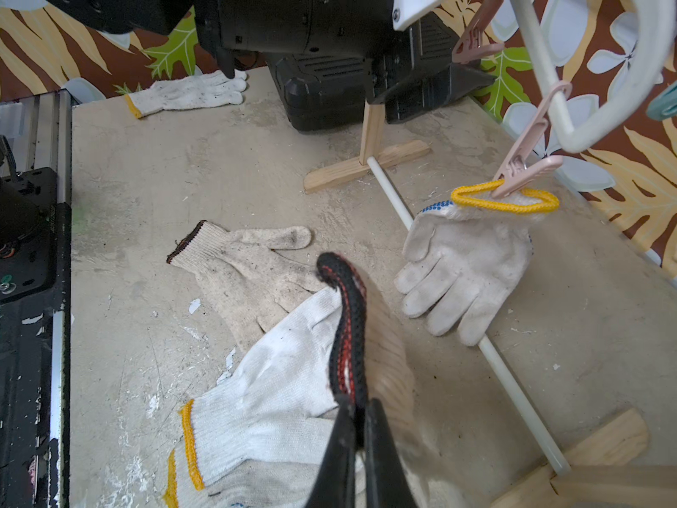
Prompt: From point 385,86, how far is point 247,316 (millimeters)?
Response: 267 millimeters.

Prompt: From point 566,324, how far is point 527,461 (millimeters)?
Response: 158 millimeters.

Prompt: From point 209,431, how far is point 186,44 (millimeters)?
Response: 642 millimeters.

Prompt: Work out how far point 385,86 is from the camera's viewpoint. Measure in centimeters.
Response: 21 centimeters.

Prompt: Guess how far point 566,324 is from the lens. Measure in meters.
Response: 0.33 meters.

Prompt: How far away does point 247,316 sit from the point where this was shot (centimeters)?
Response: 34 centimeters.

